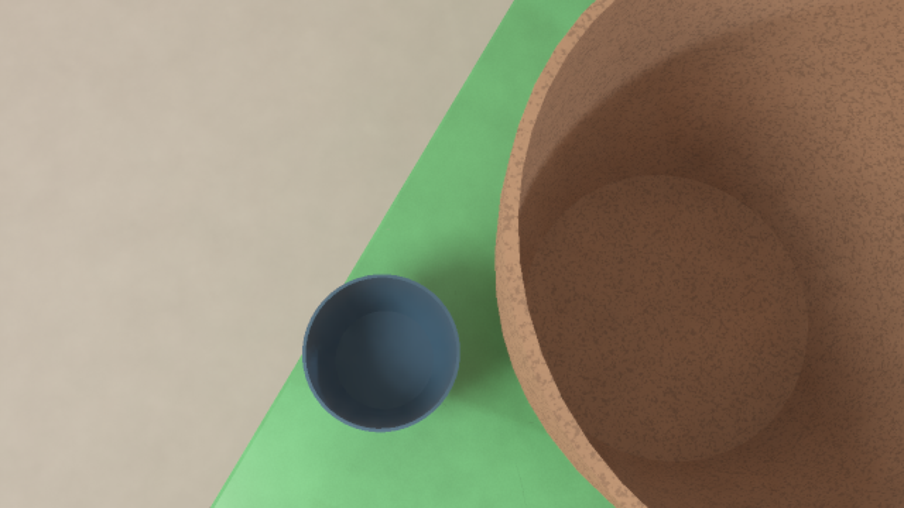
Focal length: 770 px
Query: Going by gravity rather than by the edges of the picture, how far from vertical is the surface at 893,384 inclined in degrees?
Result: about 11°
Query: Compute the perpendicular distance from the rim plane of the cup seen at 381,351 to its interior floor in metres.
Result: about 0.048 m
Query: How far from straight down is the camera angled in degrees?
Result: about 12°
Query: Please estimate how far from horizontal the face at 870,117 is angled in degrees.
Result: about 81°
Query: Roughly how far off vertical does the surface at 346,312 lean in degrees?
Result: about 16°
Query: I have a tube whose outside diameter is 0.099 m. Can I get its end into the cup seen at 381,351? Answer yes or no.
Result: no
